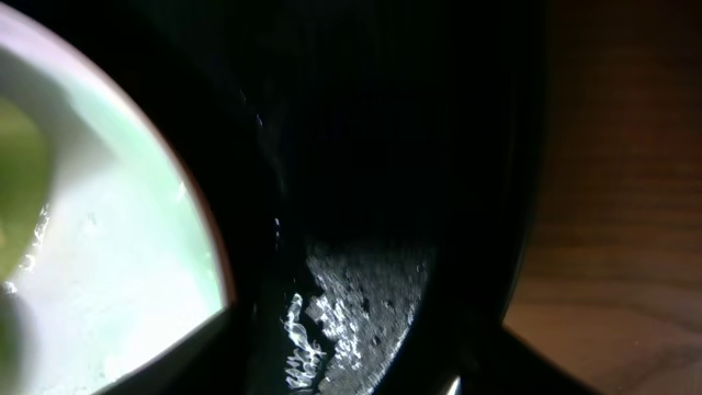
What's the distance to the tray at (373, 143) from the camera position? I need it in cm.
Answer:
about 10.7 cm
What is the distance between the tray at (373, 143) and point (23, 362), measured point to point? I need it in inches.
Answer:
about 5.6 in
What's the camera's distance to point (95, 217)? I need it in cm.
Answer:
about 11.4 cm
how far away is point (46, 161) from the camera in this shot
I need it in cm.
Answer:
about 11.1 cm
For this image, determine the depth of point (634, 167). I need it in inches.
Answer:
about 4.1 in
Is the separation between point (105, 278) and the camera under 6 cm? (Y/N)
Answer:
N
